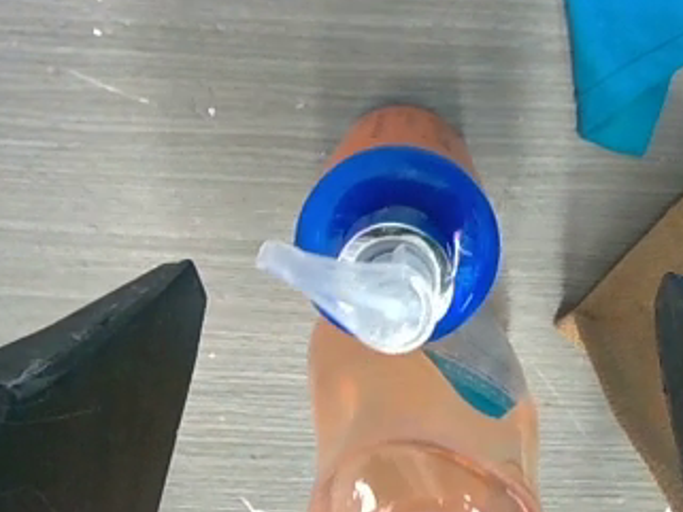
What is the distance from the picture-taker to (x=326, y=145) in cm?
35.2

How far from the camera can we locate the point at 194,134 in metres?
0.36

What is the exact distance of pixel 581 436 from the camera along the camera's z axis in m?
0.38

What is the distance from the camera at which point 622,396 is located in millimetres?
279

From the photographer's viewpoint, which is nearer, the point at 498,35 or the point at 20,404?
the point at 20,404

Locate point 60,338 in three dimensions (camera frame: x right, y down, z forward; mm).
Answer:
(-35, 10, 112)

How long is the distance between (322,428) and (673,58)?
0.20 m

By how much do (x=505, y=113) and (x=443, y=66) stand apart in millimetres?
32

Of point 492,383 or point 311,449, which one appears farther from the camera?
point 311,449

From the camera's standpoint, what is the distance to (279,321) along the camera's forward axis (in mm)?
375

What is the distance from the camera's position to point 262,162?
0.36m

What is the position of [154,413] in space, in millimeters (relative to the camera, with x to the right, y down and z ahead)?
(-28, 24, 132)

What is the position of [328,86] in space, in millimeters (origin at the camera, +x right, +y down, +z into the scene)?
(-5, -71, 346)

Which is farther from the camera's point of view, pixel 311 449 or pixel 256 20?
pixel 311 449

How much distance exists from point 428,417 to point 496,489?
0.03 metres

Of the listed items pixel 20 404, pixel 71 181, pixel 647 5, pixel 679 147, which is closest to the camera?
pixel 20 404

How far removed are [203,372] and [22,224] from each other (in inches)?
3.95

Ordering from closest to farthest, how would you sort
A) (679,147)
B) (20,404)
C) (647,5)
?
(20,404), (647,5), (679,147)

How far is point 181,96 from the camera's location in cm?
35.2

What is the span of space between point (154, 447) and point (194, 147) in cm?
23.9

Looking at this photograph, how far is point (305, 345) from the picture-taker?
377mm

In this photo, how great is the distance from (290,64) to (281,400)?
0.489 feet

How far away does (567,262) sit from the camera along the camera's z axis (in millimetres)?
357
